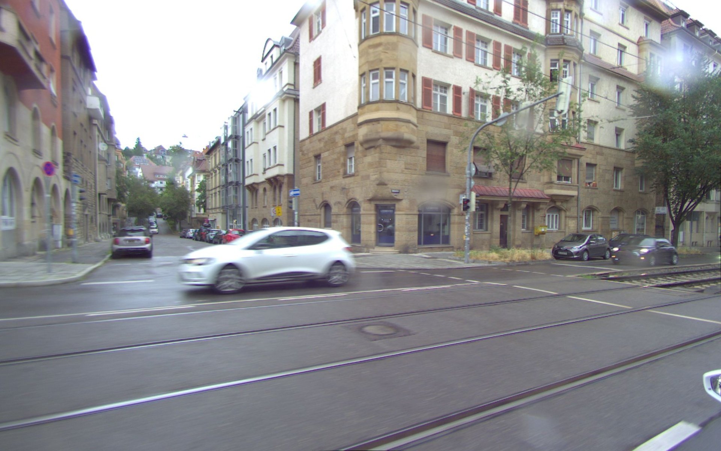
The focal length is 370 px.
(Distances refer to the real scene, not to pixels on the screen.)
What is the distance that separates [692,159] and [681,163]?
25.9 inches

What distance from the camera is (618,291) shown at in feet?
29.3

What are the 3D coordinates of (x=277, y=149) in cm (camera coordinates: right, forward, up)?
(-738, 3170, 652)

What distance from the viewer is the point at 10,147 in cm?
1492

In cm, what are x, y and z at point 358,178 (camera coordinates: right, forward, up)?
(-27, 2059, 266)

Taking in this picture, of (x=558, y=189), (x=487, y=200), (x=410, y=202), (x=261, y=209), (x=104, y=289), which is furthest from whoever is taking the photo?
(x=261, y=209)

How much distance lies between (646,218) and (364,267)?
3560cm

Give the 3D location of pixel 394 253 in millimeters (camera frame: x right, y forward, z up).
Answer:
(1535, 17868, -1194)

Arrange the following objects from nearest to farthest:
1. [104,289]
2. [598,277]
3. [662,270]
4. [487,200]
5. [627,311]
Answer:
[627,311] → [104,289] → [598,277] → [662,270] → [487,200]

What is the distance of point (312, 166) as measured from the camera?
86.8 ft

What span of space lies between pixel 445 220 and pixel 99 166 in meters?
41.2

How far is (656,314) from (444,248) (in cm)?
1446

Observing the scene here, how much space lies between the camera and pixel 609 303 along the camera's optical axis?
7.40 meters

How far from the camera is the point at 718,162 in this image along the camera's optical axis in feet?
78.9

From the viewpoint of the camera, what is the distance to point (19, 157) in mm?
15999

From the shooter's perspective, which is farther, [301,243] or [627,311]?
[301,243]

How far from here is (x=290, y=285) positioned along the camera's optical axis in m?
8.84

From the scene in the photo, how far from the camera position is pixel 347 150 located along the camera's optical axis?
2224cm

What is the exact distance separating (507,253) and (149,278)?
14489 millimetres

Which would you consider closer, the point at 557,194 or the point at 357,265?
the point at 357,265

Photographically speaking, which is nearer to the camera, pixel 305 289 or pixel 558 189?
pixel 305 289

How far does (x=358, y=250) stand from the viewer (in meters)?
9.54

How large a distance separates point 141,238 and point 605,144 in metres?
33.3
